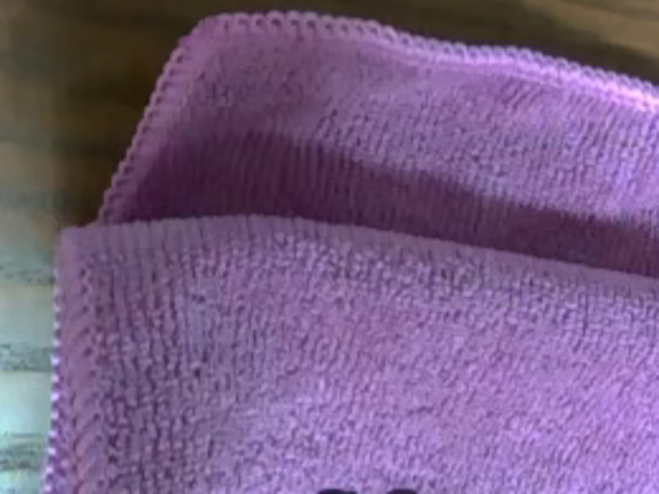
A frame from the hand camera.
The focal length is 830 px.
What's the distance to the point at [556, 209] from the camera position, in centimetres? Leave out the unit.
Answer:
16.1
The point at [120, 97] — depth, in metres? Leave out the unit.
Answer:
0.137
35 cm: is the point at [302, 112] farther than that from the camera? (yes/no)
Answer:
no
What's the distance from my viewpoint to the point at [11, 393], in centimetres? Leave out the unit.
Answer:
14.4
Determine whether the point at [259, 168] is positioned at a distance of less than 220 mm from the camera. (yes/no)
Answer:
yes
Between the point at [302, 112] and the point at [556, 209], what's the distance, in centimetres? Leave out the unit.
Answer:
5.5
